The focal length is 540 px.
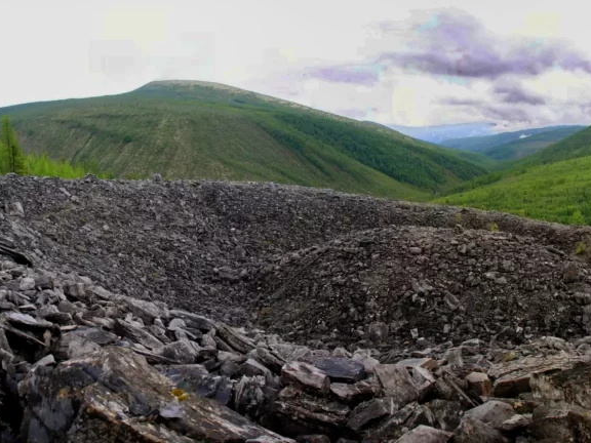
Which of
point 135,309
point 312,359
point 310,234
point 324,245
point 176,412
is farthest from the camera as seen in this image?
point 310,234

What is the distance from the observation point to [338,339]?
53.5 ft

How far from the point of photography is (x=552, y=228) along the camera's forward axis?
103 ft

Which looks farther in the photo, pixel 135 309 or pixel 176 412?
pixel 135 309

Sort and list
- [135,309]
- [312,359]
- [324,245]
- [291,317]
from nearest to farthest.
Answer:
1. [312,359]
2. [135,309]
3. [291,317]
4. [324,245]

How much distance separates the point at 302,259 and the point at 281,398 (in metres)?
13.5

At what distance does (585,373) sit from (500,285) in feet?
32.1

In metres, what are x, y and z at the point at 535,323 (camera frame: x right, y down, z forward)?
(6.96, 2.99, 16.46)

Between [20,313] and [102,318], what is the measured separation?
64.0 inches

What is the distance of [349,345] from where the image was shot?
52.6 feet

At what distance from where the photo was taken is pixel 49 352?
9371 millimetres

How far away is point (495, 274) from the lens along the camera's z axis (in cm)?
1814

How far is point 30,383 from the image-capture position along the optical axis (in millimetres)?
7744

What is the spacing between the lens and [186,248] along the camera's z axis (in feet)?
78.4

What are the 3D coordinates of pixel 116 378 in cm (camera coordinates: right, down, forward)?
(-253, 223, 753)

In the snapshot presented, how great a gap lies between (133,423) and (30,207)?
1951 centimetres

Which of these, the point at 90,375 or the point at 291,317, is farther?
the point at 291,317

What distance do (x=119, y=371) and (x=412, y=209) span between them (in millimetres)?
28714

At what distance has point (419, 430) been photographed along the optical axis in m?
7.30

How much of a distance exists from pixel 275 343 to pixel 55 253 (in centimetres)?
942

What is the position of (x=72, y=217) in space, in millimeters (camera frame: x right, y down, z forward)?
(-9973, -157, 23649)

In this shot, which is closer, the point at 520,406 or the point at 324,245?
the point at 520,406

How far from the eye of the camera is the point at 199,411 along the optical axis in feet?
24.9
